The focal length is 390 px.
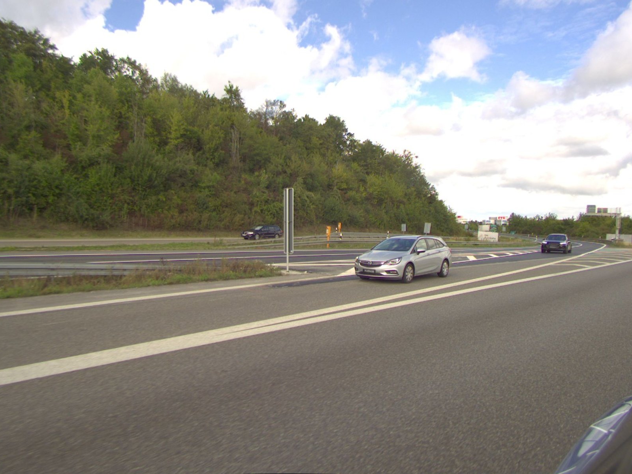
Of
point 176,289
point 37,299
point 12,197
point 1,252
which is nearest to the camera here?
point 37,299

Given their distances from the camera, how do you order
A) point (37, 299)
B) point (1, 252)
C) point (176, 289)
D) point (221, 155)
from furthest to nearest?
point (221, 155)
point (1, 252)
point (176, 289)
point (37, 299)

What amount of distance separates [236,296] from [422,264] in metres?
6.56

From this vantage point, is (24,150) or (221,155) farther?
(221,155)

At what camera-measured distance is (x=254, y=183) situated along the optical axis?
53.7 m

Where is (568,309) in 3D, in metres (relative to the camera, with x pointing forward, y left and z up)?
(8.11, -4.95, -1.38)

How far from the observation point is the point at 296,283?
11.6 metres

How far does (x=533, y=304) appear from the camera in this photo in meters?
8.67

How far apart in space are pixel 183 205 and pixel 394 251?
33377mm

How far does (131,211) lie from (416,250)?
109 ft

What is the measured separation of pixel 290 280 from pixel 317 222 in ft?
154

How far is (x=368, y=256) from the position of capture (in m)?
13.0

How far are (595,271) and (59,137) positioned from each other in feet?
149

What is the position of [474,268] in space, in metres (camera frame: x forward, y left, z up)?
(18.27, -7.14, -1.34)

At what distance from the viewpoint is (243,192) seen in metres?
50.0

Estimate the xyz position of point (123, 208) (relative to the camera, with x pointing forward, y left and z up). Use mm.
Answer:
(36657, 18598, 2668)

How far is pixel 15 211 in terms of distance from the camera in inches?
1190

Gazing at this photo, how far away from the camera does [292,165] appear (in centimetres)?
6032

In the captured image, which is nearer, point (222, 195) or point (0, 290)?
point (0, 290)

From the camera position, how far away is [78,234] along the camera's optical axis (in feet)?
104

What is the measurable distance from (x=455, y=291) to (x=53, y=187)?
111 feet

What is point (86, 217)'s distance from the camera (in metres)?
33.6

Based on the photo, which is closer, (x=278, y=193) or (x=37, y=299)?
(x=37, y=299)
